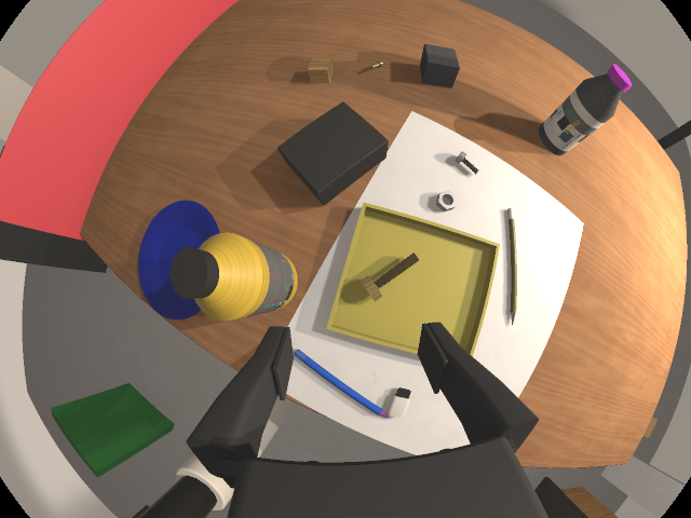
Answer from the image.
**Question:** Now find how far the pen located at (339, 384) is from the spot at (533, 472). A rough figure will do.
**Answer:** roughly 1989 mm

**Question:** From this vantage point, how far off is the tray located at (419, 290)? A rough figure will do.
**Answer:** roughly 245 mm

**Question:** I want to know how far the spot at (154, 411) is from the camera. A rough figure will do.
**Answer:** roughly 1146 mm

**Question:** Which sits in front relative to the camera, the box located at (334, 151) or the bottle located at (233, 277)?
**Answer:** the bottle

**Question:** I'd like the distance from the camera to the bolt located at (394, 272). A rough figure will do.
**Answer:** roughly 233 mm

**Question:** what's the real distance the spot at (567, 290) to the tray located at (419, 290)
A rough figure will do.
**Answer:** roughly 206 mm

